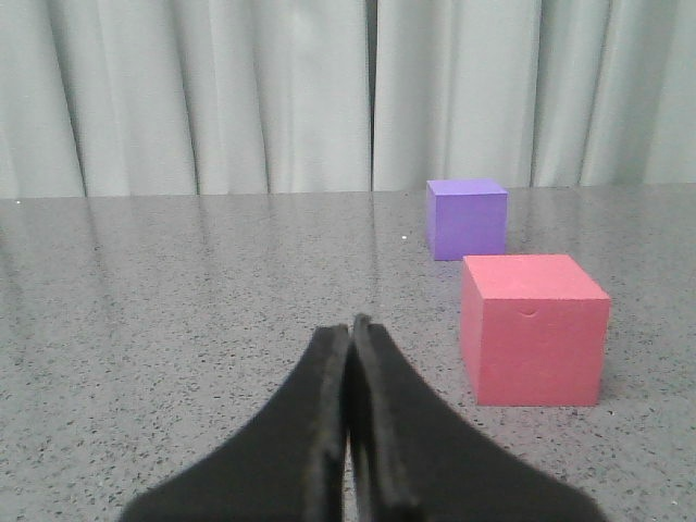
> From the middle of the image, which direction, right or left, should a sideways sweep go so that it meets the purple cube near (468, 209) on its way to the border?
right
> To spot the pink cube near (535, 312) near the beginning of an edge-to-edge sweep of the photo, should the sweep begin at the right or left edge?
right
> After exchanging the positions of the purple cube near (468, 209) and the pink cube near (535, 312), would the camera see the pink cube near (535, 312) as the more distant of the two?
yes
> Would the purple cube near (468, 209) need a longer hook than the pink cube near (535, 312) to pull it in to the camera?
yes
